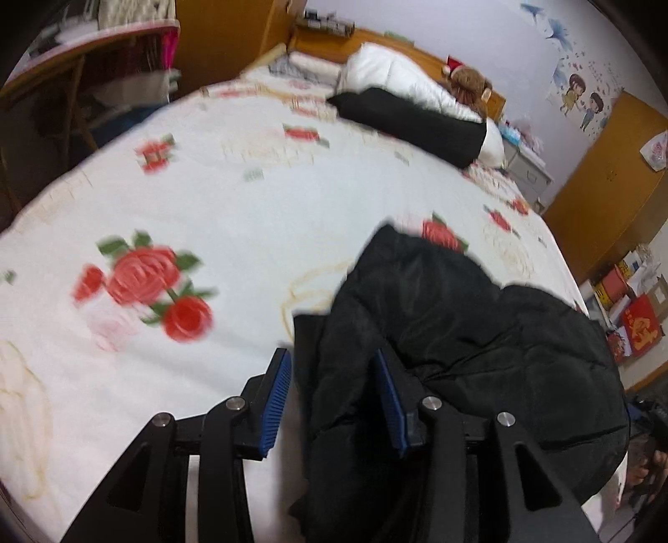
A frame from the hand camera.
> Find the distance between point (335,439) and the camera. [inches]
The depth is 3.8 in.
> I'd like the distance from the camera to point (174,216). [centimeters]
Its depth is about 27.7 cm.
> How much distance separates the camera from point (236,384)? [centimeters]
About 18.0 cm.
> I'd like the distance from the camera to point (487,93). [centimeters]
About 99.6 cm from the camera.
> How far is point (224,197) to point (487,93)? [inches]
My estimate is 65.4 in.
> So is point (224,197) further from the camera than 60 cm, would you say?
no
